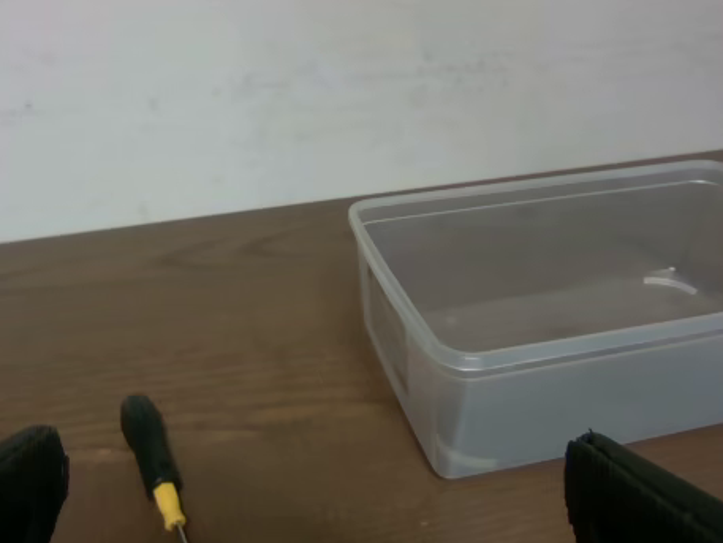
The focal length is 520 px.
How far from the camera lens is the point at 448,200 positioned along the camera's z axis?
37.9cm

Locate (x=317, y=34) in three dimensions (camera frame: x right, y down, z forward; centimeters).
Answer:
(-4.6, -24.1, 52.1)

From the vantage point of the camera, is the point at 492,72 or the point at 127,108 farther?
the point at 492,72

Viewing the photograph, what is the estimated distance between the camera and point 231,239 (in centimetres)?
54.1

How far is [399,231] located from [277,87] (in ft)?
0.83

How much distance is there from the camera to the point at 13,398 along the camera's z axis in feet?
1.11

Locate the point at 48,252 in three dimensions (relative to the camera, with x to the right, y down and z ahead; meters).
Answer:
(-0.332, -0.020, 0.516)

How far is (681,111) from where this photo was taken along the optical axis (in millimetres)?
680

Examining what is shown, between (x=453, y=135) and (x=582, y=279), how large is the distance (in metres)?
0.24

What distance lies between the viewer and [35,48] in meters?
0.45

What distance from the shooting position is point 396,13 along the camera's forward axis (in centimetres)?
53.4

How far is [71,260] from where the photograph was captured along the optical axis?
19.67 inches

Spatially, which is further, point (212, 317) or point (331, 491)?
point (212, 317)

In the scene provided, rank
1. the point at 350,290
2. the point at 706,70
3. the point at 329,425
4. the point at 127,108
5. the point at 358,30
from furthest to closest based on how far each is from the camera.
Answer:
the point at 706,70 → the point at 358,30 → the point at 127,108 → the point at 350,290 → the point at 329,425

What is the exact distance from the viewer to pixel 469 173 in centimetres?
64.3

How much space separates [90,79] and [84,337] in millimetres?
257

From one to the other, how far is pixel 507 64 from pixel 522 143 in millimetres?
97

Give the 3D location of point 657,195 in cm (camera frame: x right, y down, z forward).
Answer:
(23.7, -6.1, 43.5)

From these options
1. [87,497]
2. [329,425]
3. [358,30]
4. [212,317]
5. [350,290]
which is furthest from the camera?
[358,30]

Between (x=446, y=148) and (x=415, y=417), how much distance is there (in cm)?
39.0

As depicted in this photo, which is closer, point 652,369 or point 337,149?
point 652,369

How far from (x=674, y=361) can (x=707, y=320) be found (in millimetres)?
27

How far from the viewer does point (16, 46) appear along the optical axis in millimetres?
447
